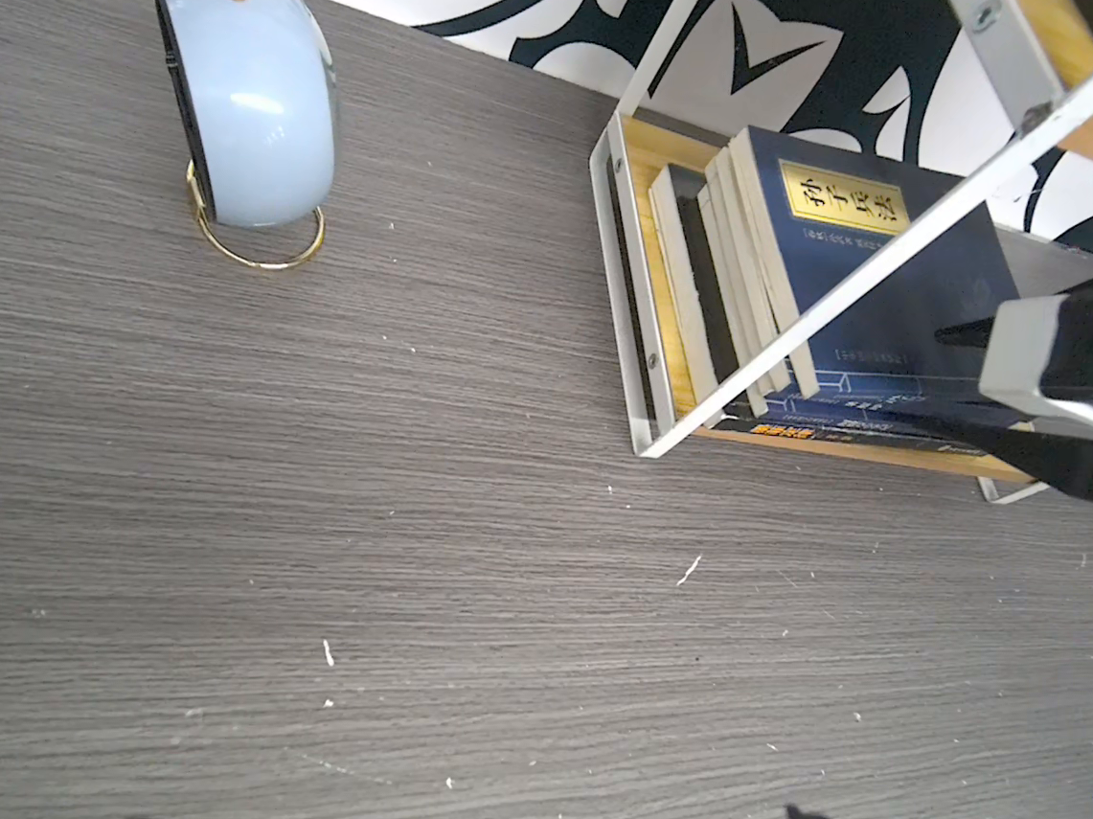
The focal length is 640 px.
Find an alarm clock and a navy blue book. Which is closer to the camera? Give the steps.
Alarm clock: pixel (243, 39), depth ~ 22.8 cm
Navy blue book: pixel (831, 202), depth ~ 32.4 cm
Comparison: 22.8 < 32.4
Closer: alarm clock
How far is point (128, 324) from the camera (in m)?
0.275
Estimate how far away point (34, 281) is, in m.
0.269
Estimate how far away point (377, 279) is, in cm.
33.1
